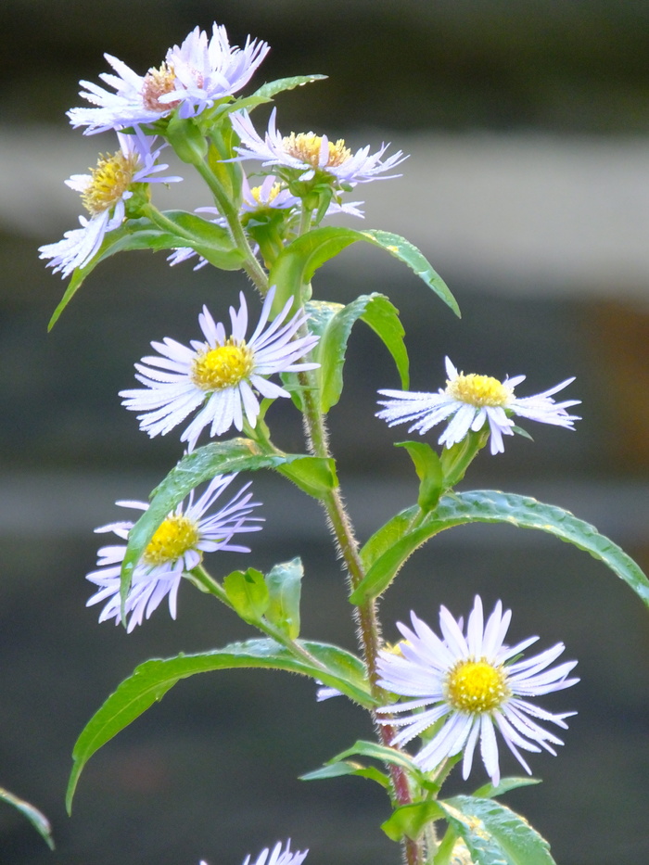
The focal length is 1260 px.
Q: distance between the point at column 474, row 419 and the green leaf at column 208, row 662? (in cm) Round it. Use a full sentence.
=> Measured in 3D, the distance from the point at column 474, row 419 to the green leaf at column 208, row 662 is 6 centimeters.
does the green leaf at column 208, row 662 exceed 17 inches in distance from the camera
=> No
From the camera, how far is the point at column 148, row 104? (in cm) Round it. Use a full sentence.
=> The z-distance from the camera to the point at column 148, row 104 is 19 centimeters.
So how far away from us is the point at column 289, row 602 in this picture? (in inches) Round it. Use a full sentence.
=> Relative to the camera, the point at column 289, row 602 sits at a depth of 8 inches.
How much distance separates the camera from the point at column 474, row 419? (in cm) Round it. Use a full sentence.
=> The depth of the point at column 474, row 419 is 20 centimeters.
